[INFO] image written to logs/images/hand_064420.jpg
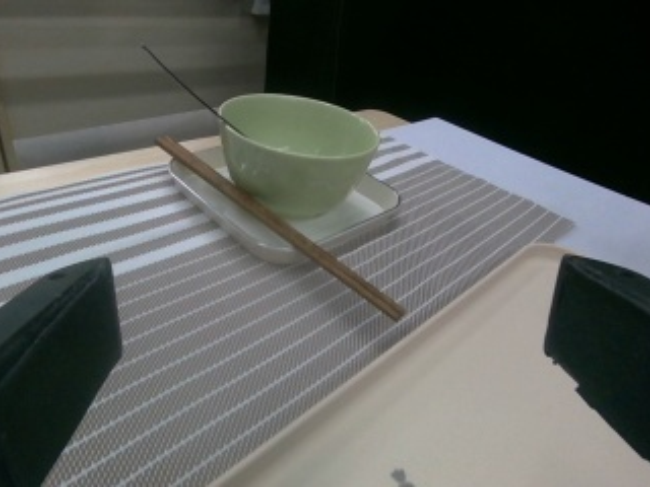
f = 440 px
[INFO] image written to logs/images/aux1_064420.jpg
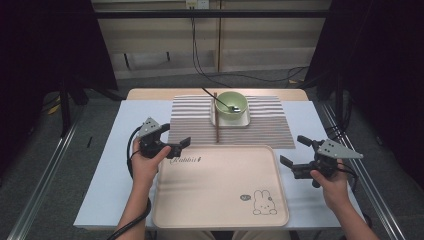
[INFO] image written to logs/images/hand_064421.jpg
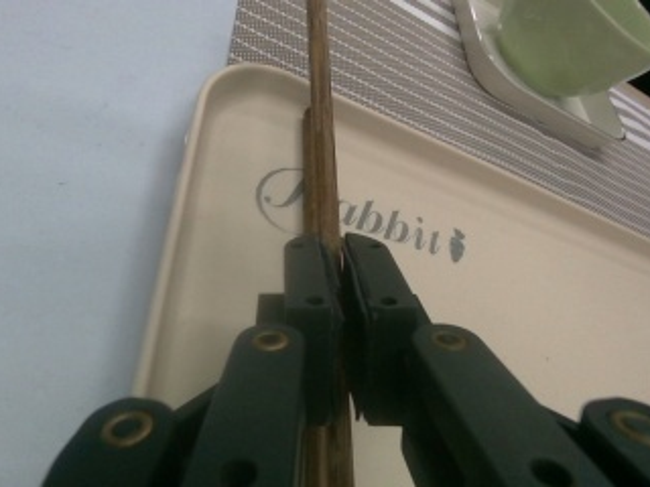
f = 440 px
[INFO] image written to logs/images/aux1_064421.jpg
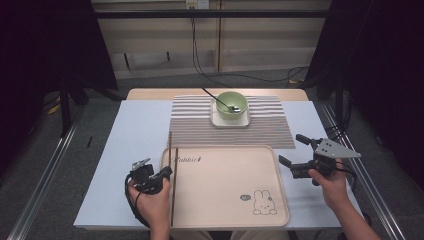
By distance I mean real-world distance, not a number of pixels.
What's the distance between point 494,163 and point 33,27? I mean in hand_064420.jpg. Close to 129.8 cm.
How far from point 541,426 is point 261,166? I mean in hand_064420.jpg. Straight line: 21.4 cm.
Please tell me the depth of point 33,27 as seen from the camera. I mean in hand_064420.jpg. Maybe 115.5 cm.
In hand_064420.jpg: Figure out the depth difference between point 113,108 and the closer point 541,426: Estimated 123.7 cm.
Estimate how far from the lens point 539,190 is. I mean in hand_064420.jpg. Maybe 48.3 cm.
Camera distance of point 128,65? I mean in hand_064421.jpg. It's about 15.5 cm away.
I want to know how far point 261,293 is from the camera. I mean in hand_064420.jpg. About 26.6 cm.
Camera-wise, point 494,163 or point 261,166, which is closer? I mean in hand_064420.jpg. That would be point 261,166.
